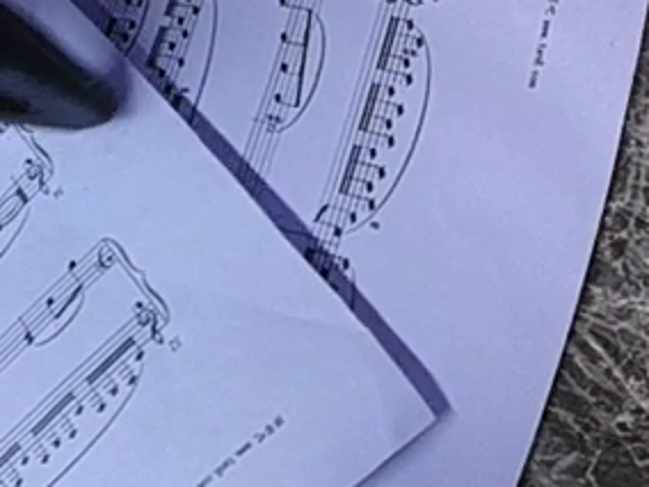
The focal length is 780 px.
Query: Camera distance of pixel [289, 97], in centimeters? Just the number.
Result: 16.4
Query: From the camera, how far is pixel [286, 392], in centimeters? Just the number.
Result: 15.4
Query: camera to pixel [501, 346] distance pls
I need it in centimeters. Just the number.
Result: 14.8
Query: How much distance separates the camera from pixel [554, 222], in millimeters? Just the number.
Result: 150
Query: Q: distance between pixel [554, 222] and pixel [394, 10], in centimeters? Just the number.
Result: 5.5
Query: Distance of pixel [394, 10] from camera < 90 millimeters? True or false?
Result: False.
